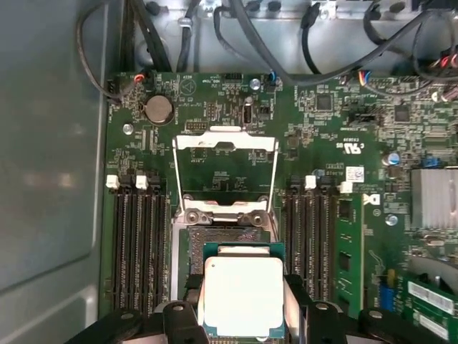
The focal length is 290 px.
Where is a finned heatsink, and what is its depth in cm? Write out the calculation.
Position in the image: (433, 197)
Edge pixels: (434, 169), (434, 228)
Span in the image = 228 - 169 = 59 px
Physical span ~ 4.0 cm
Distance = focal length * physical span / span in the image = 290 * 4.0 / 59 = 19.7 cm
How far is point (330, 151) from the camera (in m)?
0.21
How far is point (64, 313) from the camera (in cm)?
17.0
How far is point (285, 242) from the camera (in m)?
0.20
